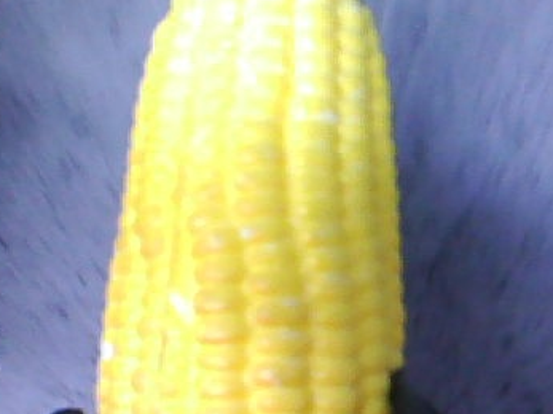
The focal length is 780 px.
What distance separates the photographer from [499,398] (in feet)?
0.674

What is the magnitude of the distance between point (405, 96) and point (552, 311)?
71 mm

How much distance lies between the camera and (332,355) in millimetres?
97

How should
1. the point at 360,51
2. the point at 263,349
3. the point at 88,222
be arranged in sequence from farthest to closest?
the point at 88,222, the point at 360,51, the point at 263,349

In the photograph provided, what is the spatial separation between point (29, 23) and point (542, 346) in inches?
6.76

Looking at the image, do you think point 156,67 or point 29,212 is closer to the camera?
point 156,67

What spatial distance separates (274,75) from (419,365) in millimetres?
122

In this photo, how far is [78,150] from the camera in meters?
0.225

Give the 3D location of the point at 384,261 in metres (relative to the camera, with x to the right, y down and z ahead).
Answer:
(0.015, 0.008, 0.109)

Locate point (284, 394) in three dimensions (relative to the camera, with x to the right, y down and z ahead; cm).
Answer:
(0.1, 2.2, 9.3)

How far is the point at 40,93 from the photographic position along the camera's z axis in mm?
230

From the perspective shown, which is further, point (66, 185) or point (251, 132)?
point (66, 185)

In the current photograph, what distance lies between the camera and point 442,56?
0.230m

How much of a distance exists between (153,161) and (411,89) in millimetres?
133

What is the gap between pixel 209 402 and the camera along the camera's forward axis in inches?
3.64

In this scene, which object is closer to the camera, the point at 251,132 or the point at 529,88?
the point at 251,132

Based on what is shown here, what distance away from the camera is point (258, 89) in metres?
0.108

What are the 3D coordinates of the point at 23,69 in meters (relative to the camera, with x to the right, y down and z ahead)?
(-0.075, -0.041, 0.232)

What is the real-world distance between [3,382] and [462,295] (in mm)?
126

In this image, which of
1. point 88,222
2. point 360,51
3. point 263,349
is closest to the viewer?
point 263,349

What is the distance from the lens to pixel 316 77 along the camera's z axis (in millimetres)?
110

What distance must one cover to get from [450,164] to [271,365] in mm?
141

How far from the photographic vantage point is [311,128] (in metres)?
0.107
